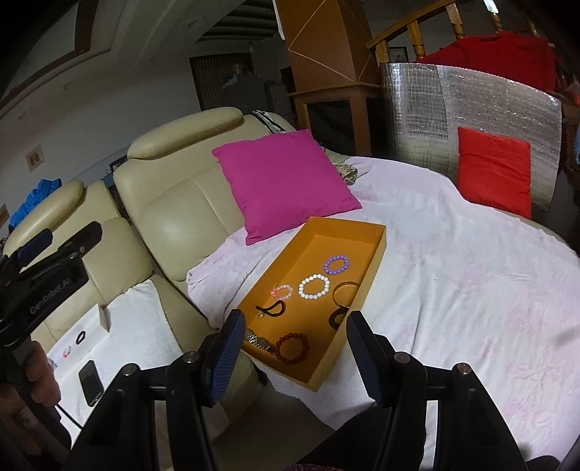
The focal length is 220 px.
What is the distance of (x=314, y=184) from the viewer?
0.68 meters

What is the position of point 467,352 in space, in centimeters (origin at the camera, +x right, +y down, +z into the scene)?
(29.3, 16.4, 26.2)

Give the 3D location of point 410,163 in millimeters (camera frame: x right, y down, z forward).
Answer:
(663, -522, 1063)

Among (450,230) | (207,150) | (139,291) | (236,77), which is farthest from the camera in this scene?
(236,77)

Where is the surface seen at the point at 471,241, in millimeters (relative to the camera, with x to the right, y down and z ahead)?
(482, -36, 461)

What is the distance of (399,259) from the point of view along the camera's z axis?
1.553 feet

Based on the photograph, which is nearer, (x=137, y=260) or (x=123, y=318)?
(x=123, y=318)

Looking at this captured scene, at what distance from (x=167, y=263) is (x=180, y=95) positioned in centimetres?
426.2

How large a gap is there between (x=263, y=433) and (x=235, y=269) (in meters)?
0.48

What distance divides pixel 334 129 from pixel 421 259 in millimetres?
909

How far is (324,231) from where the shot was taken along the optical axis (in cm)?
57.7

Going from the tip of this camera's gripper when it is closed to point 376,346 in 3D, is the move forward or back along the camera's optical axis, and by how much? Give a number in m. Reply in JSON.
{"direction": "back", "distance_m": 0.050}

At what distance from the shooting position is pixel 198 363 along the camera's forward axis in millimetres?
73

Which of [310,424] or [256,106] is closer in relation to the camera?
[310,424]

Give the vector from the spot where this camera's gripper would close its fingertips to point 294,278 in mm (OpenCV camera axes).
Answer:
(1, 17, 371)

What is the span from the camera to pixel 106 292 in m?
0.54

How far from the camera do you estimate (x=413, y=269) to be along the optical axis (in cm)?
44.2

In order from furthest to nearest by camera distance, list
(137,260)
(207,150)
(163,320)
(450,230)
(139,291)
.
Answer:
1. (207,150)
2. (137,260)
3. (139,291)
4. (450,230)
5. (163,320)

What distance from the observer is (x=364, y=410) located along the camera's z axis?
0.943 feet

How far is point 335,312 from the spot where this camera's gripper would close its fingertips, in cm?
29.1

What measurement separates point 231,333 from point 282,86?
544.5 cm

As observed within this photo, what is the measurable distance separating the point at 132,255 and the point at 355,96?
3.817 ft

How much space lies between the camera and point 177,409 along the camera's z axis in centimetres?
5.0

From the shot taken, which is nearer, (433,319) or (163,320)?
(433,319)

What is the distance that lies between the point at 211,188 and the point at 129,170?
0.36 m

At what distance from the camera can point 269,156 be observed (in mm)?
670

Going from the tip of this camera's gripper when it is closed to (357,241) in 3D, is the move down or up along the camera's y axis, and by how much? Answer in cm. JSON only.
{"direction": "up", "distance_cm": 7.1}
